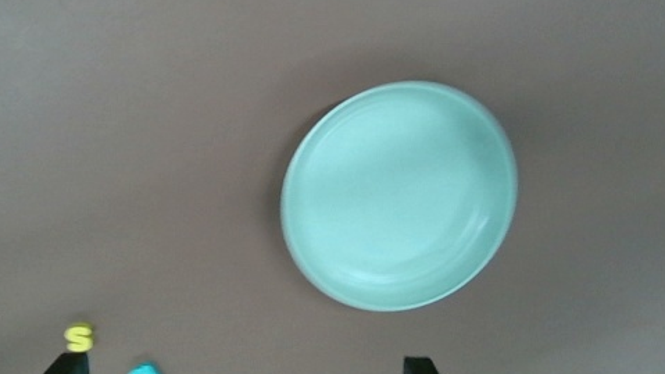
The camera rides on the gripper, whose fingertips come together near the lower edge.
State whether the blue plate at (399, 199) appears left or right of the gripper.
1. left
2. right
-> 2
